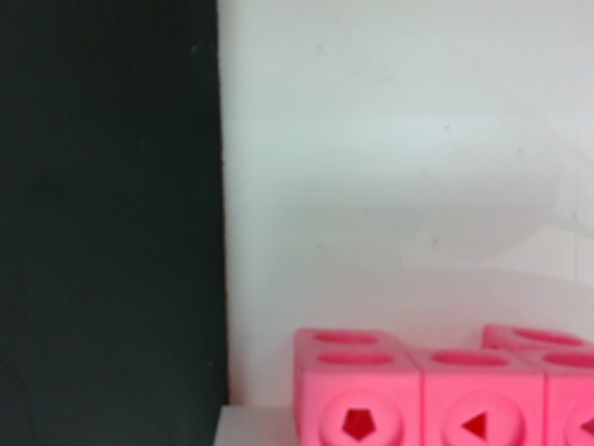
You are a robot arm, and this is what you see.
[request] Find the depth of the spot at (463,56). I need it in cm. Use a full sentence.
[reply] Measured from the camera, the spot at (463,56) is 15.5 cm away.
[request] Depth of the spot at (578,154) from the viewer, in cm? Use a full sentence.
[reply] Judging by eye, the spot at (578,154) is 15.7 cm from the camera.
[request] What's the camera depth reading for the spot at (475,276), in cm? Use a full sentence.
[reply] The distance between the lens and the spot at (475,276) is 15.8 cm.
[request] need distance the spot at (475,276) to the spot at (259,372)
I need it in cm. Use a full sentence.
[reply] The distance from the spot at (475,276) to the spot at (259,372) is 5.1 cm.
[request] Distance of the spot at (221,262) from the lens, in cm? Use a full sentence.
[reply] From where the picture was taken, the spot at (221,262) is about 15.7 cm away.
